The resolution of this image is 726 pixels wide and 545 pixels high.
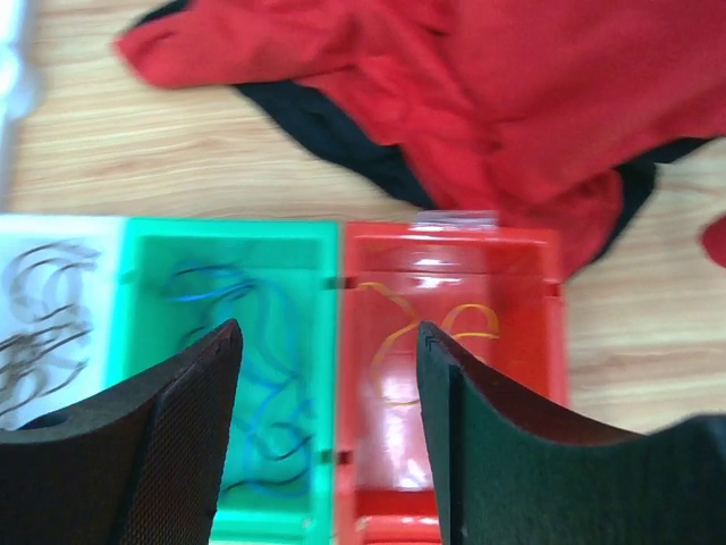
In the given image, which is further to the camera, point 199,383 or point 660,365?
point 660,365

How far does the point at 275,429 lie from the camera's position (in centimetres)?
31.7

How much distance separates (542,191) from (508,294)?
0.070 meters

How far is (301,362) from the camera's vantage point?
0.327 m

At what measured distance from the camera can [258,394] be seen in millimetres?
322

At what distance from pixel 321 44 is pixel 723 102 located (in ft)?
0.789

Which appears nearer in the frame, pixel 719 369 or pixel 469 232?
pixel 469 232

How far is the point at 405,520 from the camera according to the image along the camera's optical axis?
0.880 feet

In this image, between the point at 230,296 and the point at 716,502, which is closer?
the point at 716,502

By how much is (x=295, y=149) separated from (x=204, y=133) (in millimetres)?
71

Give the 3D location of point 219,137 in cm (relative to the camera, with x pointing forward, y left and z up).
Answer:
(36.7, 10.9, 10.2)

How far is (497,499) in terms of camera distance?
0.070m

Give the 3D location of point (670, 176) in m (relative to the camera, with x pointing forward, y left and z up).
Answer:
(0.367, -0.229, 0.072)

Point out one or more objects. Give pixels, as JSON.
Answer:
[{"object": "yellow-orange cable", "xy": [449, 325]}]

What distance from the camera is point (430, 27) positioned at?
0.342 metres

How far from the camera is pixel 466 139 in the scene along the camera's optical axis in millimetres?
342

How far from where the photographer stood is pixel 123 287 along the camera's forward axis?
25.9cm

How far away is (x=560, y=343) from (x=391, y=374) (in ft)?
0.369
